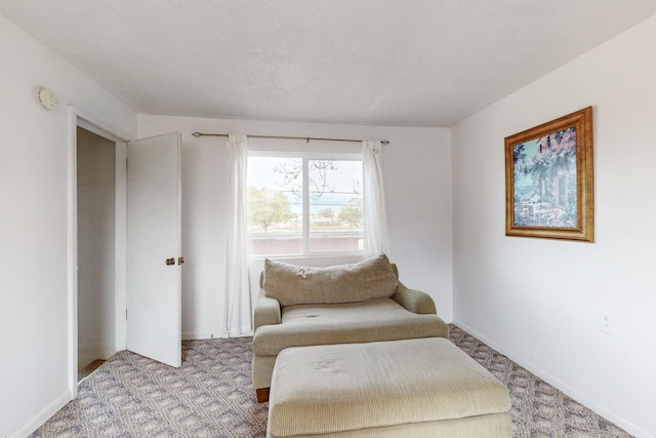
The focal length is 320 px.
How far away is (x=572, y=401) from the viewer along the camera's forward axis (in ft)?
7.15

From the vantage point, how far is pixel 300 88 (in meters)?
2.64

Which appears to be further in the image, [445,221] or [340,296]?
[445,221]

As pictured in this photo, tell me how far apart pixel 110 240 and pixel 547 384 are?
13.0 feet

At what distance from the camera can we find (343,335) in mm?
2258

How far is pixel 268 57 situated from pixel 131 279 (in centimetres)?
234

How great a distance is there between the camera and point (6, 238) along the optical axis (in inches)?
67.9

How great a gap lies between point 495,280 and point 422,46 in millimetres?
2211

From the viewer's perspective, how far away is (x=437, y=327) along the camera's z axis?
236 centimetres

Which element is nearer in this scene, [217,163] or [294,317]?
[294,317]

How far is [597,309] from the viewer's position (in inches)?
81.7

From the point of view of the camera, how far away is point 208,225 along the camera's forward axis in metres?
3.41

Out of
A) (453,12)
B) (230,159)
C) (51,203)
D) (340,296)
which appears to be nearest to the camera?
(453,12)

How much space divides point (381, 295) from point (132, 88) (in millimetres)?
2815

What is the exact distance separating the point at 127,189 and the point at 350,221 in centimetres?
231

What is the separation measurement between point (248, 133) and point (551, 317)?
3.26 meters

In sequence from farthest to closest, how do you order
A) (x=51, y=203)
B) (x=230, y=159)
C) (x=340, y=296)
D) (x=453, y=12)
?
1. (x=230, y=159)
2. (x=340, y=296)
3. (x=51, y=203)
4. (x=453, y=12)

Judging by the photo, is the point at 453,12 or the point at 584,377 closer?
the point at 453,12

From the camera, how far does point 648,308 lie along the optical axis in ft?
5.86

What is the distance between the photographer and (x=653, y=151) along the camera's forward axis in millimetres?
1764

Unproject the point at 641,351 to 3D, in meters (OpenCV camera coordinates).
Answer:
(1.79, 0.76, 1.82)

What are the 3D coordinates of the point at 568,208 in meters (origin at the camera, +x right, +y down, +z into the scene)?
(1.70, -0.07, 2.25)

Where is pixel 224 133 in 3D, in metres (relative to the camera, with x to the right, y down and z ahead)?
(-1.12, -0.92, 3.44)
